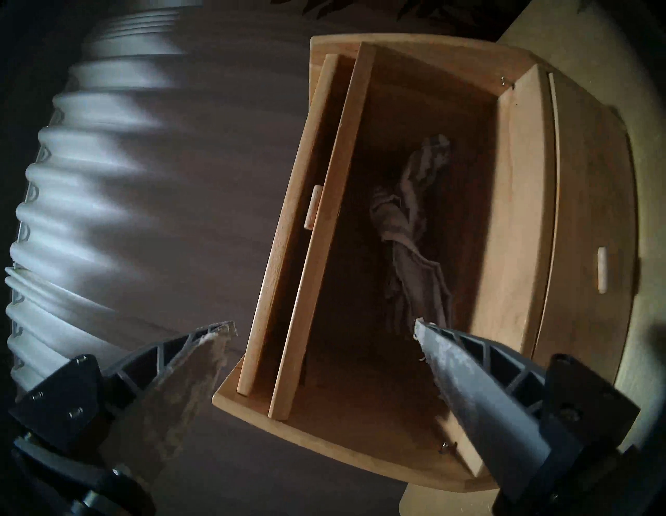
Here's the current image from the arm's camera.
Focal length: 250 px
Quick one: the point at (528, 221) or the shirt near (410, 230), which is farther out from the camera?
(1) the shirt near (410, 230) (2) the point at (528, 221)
1
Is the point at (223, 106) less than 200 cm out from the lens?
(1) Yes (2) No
1
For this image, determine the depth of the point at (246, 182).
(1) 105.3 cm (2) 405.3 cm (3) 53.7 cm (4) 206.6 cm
1
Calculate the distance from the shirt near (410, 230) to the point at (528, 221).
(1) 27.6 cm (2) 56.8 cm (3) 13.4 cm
3
